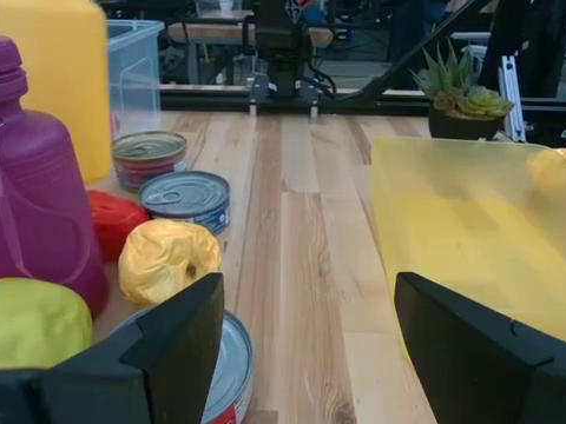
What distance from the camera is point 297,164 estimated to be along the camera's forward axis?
1.649ft

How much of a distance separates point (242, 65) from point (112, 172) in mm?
2675

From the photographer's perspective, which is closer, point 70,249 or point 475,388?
point 475,388

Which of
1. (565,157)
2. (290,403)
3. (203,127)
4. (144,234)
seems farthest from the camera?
(203,127)

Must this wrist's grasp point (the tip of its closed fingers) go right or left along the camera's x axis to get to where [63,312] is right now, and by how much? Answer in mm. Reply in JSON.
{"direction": "left", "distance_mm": 124}

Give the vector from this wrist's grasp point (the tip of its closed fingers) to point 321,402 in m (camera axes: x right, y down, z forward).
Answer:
(0.012, 0.090, 0.110)

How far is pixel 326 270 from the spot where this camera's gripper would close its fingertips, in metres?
0.215

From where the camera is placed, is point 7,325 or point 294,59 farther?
point 294,59

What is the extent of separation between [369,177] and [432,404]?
402 mm

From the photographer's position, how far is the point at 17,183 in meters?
0.201

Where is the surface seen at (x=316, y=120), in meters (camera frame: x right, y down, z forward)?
(0.057, -0.156, 0.654)

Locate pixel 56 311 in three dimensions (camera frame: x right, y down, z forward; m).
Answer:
(-0.115, 0.051, 0.192)

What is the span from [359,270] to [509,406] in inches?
10.26

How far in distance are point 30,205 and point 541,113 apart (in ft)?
2.547

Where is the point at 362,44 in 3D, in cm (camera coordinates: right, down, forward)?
(63.7, -134.7, 306.2)

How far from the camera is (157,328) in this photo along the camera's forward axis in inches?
2.71

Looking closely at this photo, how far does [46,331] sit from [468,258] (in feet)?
1.052

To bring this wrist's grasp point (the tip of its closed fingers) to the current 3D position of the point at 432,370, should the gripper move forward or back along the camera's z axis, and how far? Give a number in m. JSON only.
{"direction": "back", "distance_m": 0.023}

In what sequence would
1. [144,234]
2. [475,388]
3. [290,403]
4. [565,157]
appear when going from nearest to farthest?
[475,388], [290,403], [144,234], [565,157]

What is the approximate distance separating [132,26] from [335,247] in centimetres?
46.2

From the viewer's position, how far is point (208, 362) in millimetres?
86

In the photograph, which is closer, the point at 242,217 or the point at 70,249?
the point at 70,249

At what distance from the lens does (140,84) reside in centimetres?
52.3

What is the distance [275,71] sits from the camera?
0.659 m

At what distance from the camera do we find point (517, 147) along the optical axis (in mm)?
405

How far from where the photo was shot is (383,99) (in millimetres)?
696

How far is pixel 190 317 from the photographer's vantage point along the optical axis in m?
0.074
